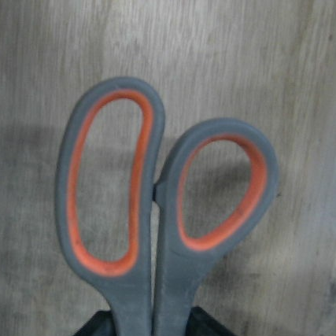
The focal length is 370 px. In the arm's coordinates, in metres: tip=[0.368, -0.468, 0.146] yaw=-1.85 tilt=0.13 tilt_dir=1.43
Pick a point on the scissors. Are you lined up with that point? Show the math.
Scissors: at (135, 308)
Where the gripper would land: (147, 321)
Error right in the picture ~ -0.003 m
Error up in the picture ~ 0.017 m
Picture right, in the arm's axes = (cos(yaw), sin(yaw)) = (cos(-1.85), sin(-1.85)) = (-0.276, -0.961)
Picture up, in the arm's axes = (-sin(yaw), cos(yaw)) = (0.961, -0.276)
Move = error right * picture right + error up * picture up = -0.003 * (-0.276, -0.961) + 0.017 * (0.961, -0.276) = (0.017, -0.002) m
Goal = tip + move = (0.368, -0.468) + (0.017, -0.002) = (0.385, -0.470) m
Distance to move = sqrt(0.017**2 + (-0.002)**2) = 0.017 m
Lined up (within 0.02 m)? 0.017 < 0.02, so yes
